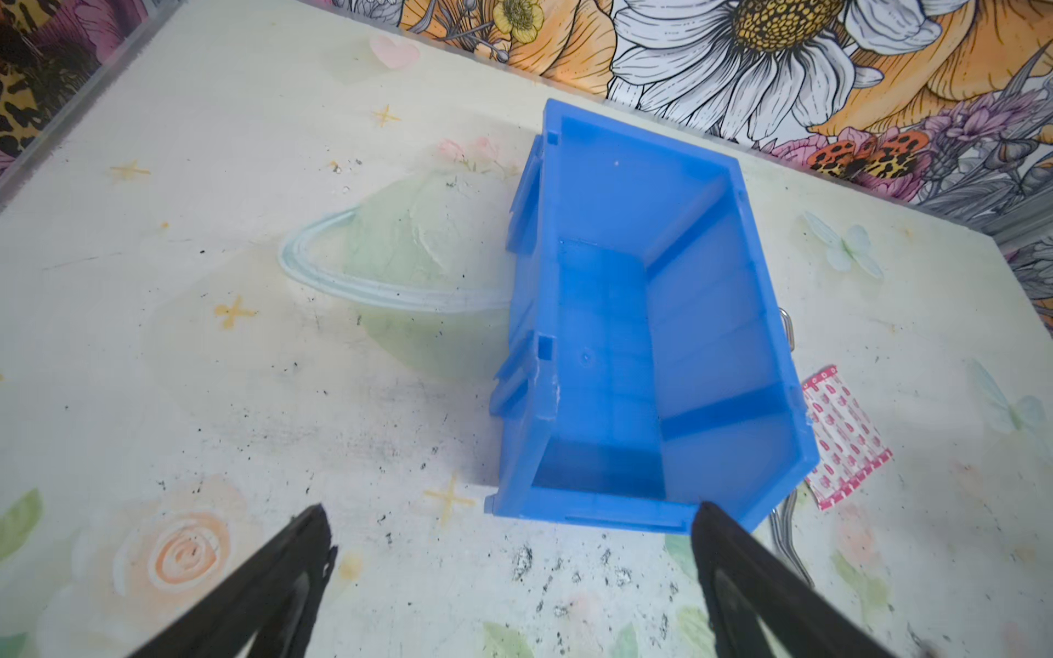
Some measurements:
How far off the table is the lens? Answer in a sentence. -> The camera is at 10.5 inches.
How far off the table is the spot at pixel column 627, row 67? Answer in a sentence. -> Its height is 1.2 inches.
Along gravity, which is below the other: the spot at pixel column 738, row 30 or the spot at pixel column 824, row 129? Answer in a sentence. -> The spot at pixel column 824, row 129 is lower.
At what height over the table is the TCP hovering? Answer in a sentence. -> The drop is 6.4 inches.
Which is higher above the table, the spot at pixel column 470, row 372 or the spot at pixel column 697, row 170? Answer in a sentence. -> It's the spot at pixel column 697, row 170.
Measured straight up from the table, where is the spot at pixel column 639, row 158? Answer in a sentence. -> Its height is 3.8 inches.
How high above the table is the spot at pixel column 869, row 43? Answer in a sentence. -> It's 5.2 inches up.
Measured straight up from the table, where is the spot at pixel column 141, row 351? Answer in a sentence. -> It's 0.0 inches up.
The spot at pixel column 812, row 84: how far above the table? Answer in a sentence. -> Its height is 3.2 inches.
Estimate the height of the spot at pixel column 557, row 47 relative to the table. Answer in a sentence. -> Its height is 1.0 inches.
